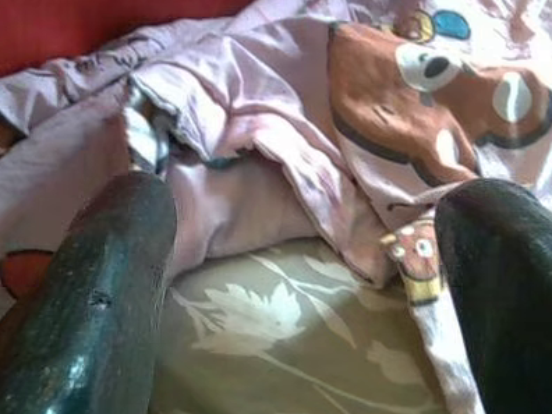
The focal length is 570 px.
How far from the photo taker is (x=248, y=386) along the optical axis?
16.25 inches

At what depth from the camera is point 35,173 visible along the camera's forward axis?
420 mm

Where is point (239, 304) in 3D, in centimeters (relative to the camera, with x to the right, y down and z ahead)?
(-2.8, 7.3, 42.9)

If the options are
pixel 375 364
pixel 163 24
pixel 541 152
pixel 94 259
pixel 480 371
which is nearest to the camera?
pixel 94 259

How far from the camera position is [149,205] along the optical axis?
89mm

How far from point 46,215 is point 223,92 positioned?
0.166m

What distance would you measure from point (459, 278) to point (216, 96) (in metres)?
0.372

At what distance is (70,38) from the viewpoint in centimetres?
46.7

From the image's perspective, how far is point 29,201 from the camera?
416 mm

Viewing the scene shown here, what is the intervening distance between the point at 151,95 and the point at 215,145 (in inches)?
2.87

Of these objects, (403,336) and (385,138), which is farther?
(385,138)

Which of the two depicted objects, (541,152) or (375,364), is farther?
(541,152)

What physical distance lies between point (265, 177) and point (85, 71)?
0.589 feet

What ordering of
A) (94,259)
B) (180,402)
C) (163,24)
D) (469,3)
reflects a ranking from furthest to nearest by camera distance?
(469,3) > (163,24) > (180,402) > (94,259)

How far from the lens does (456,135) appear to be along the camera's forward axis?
474 millimetres

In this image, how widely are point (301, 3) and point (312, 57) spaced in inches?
6.94

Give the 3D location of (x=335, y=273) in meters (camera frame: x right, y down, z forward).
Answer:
(0.046, 0.052, 0.447)

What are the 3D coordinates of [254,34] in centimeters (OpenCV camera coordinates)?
(-2.0, -15.6, 49.7)

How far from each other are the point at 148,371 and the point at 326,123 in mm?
402

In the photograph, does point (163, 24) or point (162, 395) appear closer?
point (162, 395)

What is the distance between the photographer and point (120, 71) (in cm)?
47.2

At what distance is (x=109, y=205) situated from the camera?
0.085m

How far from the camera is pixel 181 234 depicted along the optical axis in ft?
1.377
